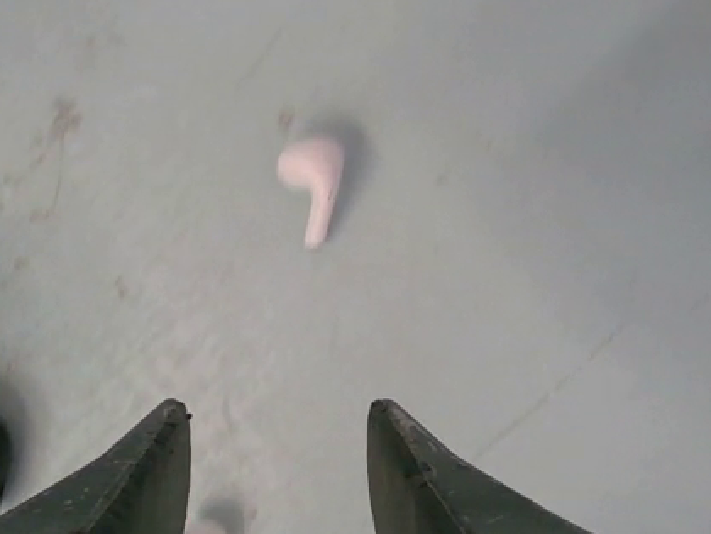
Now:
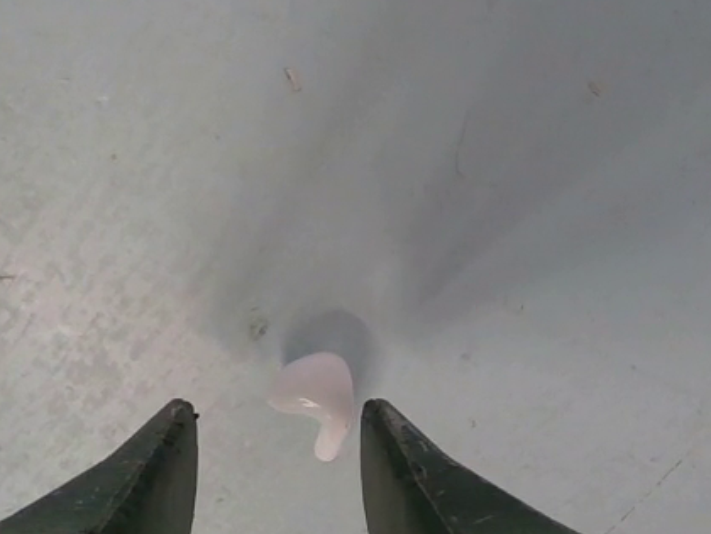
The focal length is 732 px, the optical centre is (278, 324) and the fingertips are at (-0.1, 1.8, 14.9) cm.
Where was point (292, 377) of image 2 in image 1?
[301, 149]
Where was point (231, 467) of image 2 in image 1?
[239, 241]
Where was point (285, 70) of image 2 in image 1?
out of view
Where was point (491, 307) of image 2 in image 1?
[467, 134]
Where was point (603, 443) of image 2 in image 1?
[546, 296]
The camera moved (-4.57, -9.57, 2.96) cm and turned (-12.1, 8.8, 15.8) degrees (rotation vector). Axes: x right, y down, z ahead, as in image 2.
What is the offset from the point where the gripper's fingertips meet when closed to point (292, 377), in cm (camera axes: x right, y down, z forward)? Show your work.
Same point in image 1: (301, 149)
Lens distortion: small
Corrected for the turn = (301, 149) rotated by (12.1, -8.8, -15.8) degrees = (111, -11)
Shift in y = -11 - 377 = -388 px
Pixels from centre = -11 - 324 = -335 px
Depth = (focal length * move down - pixels from centre * move ahead) / shift = (732 * (-9.57) - (-335) * 2.96) / (-388) = (-7005.24 - (-991.6)) / (-388) = -6013.64 / (-388) = 15.5 cm
Right of the camera = (x - centre x) * depth / focal length = (292 - 278) * 15.5 / 732 = 0.3 cm
Down from the camera = (y - centre y) * depth / focal length = (377 - 324) * 15.5 / 732 = 1.1 cm
From the fingertips = (right, down, depth) - fingertips = (0.3, 1.1, 15.5) - (-0.1, 1.8, 14.9) = (0.4, -0.7, 0.6) cm
Between the fingers? maybe
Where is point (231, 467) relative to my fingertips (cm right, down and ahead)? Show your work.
Same point in image 1: (239, 241)
Lens distortion: small
Corrected for the turn = (239, 241) rotated by (12.1, -8.8, -15.8) degrees = (76, 107)
Shift in y = 107 - 467 = -360 px
Pixels from centre = 107 - 324 = -217 px
Depth = (focal length * move down - pixels from centre * move ahead) / shift = (732 * (-9.57) - (-217) * 2.96) / (-360) = (-7005.24 - (-642.32)) / (-360) = -6362.92 / (-360) = 17.7 cm
Right of the camera = (x - centre x) * depth / focal length = (231 - 278) * 17.7 / 732 = -1.1 cm
Down from the camera = (y - centre y) * depth / focal length = (467 - 324) * 17.7 / 732 = 3.5 cm
From the fingertips = (right, down, depth) - fingertips = (-1.1, 3.5, 17.7) - (-0.1, 1.8, 14.9) = (-1.0, 1.7, 2.8) cm
Between the fingers? no
